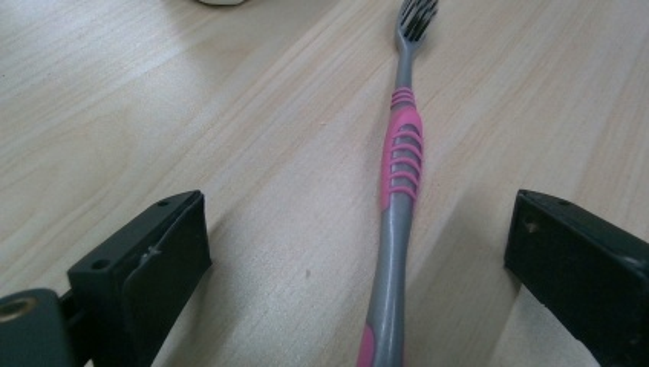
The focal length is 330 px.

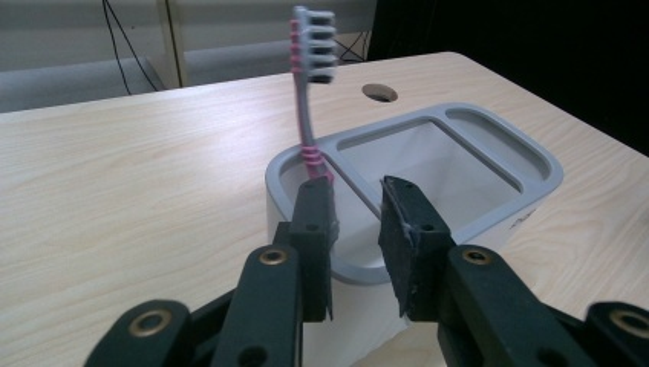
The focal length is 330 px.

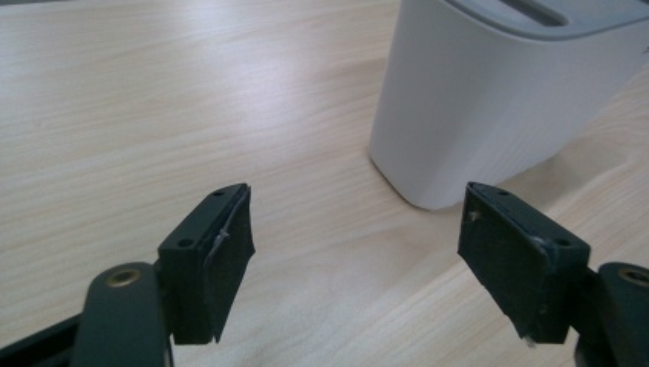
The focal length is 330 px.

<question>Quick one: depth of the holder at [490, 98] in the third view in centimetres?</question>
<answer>~13.6 cm</answer>
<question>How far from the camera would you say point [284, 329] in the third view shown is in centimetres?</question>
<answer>~15.1 cm</answer>
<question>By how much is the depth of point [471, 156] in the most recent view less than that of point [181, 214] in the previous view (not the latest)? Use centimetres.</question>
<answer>9.2 cm</answer>
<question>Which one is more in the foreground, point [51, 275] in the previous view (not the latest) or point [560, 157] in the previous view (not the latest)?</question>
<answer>point [51, 275] in the previous view (not the latest)</answer>
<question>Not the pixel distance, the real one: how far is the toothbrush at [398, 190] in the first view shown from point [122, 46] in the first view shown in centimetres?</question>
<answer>~13.2 cm</answer>
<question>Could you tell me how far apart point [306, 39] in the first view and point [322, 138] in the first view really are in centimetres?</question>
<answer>~5.3 cm</answer>
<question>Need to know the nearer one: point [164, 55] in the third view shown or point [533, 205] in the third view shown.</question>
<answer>point [533, 205] in the third view shown</answer>
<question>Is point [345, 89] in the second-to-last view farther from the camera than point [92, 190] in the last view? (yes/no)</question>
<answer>yes</answer>
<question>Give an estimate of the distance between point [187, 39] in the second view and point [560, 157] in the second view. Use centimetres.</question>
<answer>~133.0 cm</answer>
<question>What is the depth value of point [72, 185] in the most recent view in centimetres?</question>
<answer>~18.6 cm</answer>
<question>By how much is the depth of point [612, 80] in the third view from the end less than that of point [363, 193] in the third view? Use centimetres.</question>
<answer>7.0 cm</answer>
